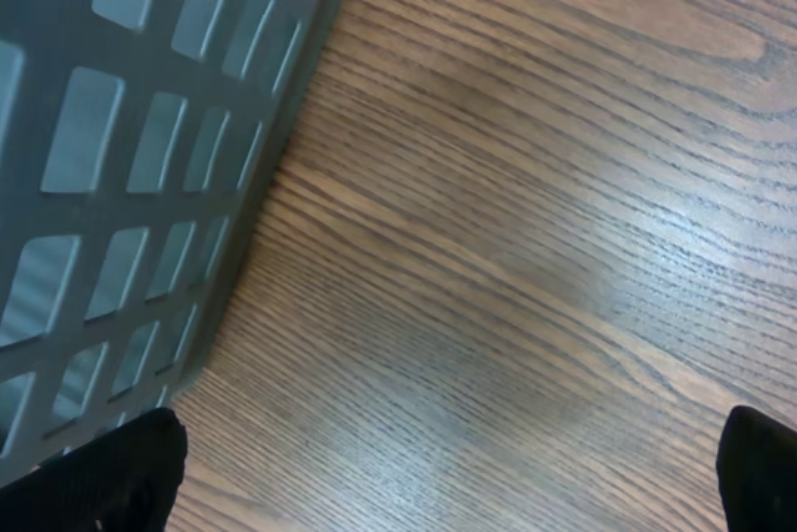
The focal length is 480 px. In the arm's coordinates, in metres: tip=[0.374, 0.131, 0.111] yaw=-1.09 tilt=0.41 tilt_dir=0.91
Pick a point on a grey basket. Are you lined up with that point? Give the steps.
Grey basket: pixel (133, 95)
Going straight down, the gripper lands at: (484, 321)
Gap right in the picture ≈ -0.083 m
Gap up in the picture ≈ 0.074 m
Picture right, in the arm's axes = (cos(yaw), sin(yaw)) = (cos(-1.09), sin(-1.09)) = (0.462, -0.887)
Picture up, in the arm's axes = (-sin(yaw), cos(yaw)) = (0.887, 0.462)
Move = gap right · picture right + gap up · picture up = -0.083 · (0.462, -0.887) + 0.074 · (0.887, 0.462) = (0.027, 0.108) m
Target = tip + move = (0.374, 0.131) + (0.027, 0.108) = (0.401, 0.239) m
Distance to move = √(0.027² + 0.108²) = 0.111 m
Lined up (within 0.02 m)? 0.111 ≥ 0.02, so no
